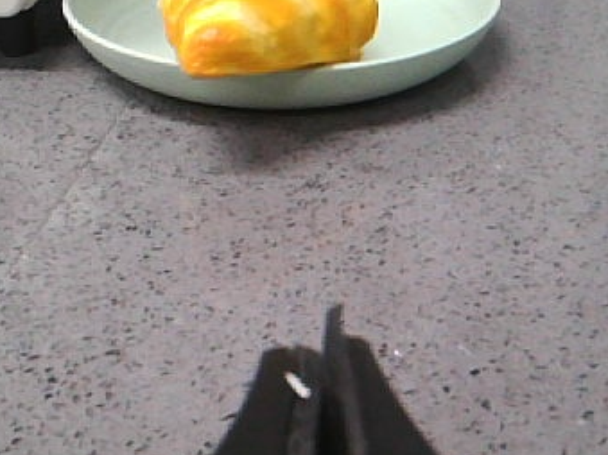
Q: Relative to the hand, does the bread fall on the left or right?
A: left
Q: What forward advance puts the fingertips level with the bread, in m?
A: 0.200 meters
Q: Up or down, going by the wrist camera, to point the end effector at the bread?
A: up
